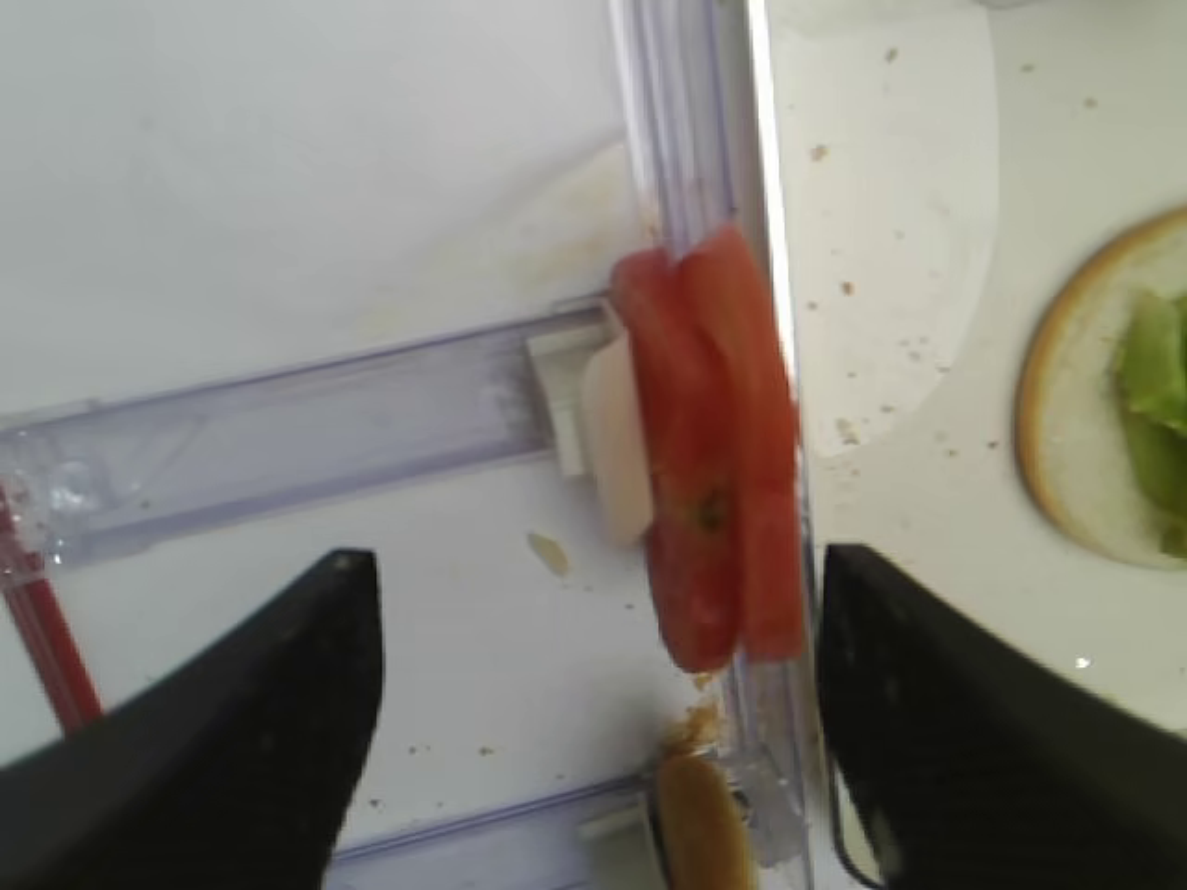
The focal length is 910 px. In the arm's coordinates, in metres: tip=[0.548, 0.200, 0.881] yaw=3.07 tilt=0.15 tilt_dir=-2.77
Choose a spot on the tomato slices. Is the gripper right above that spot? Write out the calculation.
Tomato slices: at (714, 447)
Going straight down, the gripper lands at: (555, 450)
Offset right in the picture ≈ 0.028 m
Offset up in the picture ≈ 0.005 m
Picture right, in the arm's axes = (cos(yaw), sin(yaw)) = (cos(3.07), sin(3.07)) = (-0.997, 0.072)
Picture up, in the arm's axes = (-sin(yaw), cos(yaw)) = (-0.072, -0.997)
Move = offset right × picture right + offset up × picture up = 0.028 × (-0.997, 0.072) + 0.005 × (-0.072, -0.997) = (-0.028, -0.003) m
Target = tip + move = (0.548, 0.200) + (-0.028, -0.003) = (0.520, 0.197) m
Length of the move = √((-0.028)² + (-0.003)²) = 0.028 m
Lined up (within 0.02 m)? 0.028 ≥ 0.02, so no
